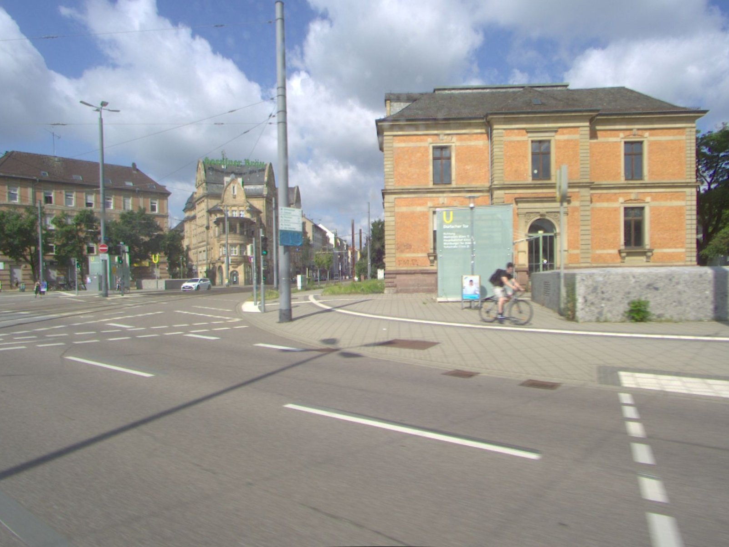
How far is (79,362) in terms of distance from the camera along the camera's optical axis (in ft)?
27.3

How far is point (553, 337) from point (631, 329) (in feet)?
7.47

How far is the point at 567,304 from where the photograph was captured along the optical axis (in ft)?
43.2

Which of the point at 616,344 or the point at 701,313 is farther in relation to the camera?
the point at 701,313

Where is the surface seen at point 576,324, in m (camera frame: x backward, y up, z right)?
(-12.01, -1.34, 5.81)

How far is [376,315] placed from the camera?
1605 cm

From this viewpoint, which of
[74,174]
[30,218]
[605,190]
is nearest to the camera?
[605,190]

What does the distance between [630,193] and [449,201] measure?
38.0 feet

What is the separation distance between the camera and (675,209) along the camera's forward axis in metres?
28.1

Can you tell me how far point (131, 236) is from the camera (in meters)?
65.6

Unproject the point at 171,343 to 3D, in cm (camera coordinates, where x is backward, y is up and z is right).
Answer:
(-1078, -159, -457)

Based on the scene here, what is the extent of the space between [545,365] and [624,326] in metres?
5.21

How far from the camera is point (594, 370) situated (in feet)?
23.8

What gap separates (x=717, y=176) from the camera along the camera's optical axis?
57.4m

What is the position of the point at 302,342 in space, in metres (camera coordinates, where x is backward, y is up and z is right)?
(-11.20, -1.65, -1.53)

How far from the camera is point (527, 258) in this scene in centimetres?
2802

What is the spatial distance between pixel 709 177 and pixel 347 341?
2610 inches

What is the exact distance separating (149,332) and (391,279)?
60.5 feet

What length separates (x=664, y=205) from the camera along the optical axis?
92.3 feet

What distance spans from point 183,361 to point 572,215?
25933 mm

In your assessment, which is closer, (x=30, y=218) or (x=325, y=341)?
(x=325, y=341)

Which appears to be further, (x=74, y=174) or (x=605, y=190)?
(x=74, y=174)

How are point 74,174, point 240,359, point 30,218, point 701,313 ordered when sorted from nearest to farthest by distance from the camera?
1. point 240,359
2. point 701,313
3. point 30,218
4. point 74,174
